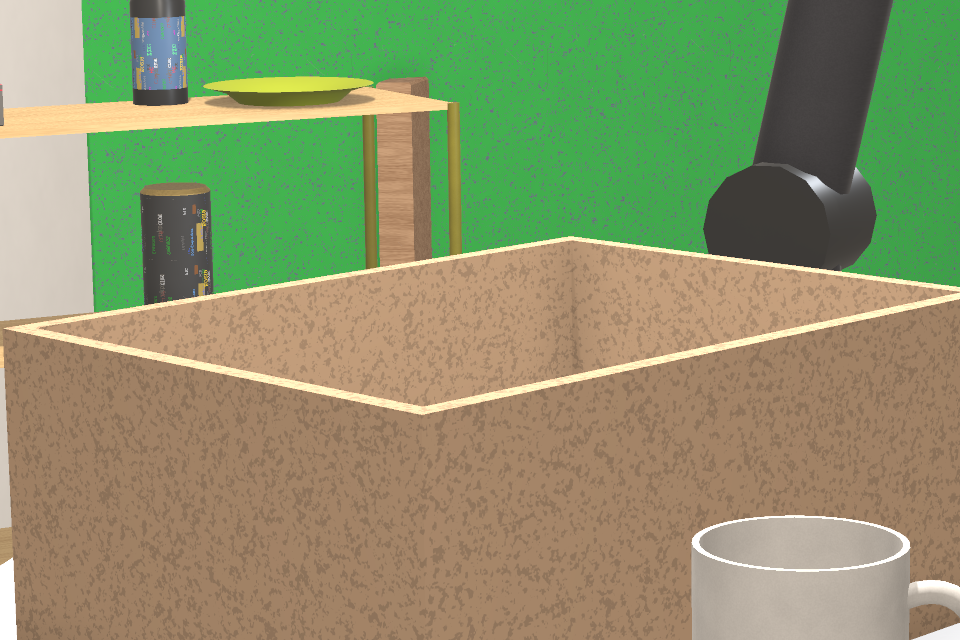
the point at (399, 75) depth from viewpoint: 4.13 meters
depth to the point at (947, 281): 4.65 meters
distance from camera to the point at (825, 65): 1.69 meters
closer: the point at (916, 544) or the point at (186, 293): The point at (916, 544)
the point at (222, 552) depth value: 1.22 meters
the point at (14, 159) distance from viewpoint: 2.93 meters
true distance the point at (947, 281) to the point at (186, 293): 2.36 meters
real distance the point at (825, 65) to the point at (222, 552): 0.63 meters
